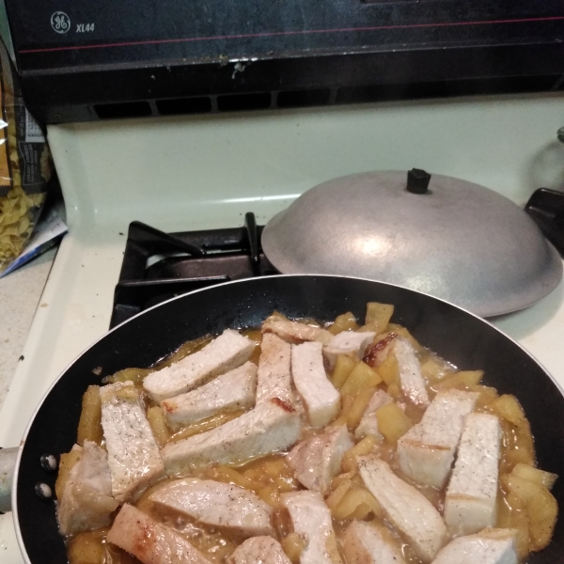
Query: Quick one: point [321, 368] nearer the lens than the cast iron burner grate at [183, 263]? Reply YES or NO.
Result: YES
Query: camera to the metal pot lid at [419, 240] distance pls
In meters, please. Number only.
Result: 0.670
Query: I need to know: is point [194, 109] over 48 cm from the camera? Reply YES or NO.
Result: YES
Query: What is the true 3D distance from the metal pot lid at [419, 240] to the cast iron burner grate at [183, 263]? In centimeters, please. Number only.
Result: 23.0
